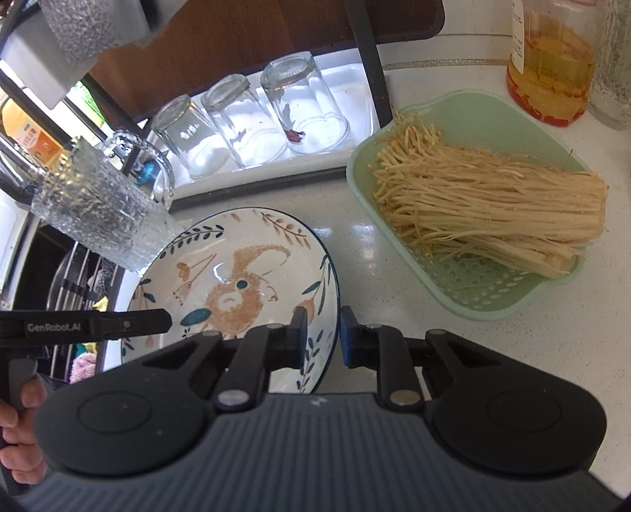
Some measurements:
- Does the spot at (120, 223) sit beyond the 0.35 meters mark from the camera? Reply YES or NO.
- NO
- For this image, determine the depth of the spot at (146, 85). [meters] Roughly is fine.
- 0.24 meters
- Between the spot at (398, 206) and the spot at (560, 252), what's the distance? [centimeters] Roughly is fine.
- 10 centimeters
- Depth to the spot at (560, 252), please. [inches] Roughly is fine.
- 4 inches
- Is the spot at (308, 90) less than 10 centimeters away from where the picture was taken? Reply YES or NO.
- NO
